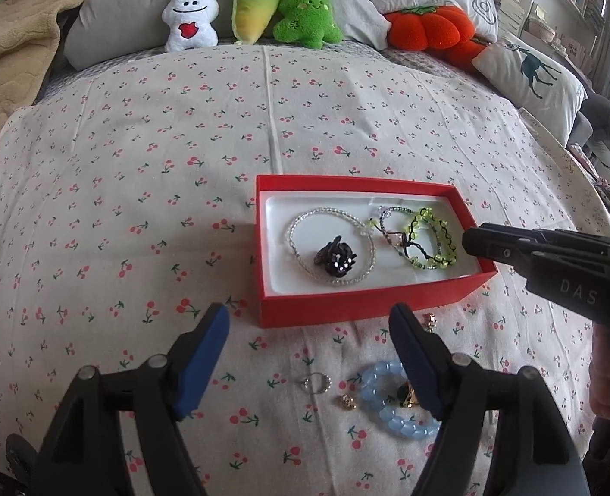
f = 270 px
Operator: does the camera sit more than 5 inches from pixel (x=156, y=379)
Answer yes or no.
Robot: No
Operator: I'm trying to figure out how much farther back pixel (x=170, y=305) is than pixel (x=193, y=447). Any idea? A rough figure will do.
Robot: Around 2 inches
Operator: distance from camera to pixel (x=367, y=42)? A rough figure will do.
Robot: Around 23 inches
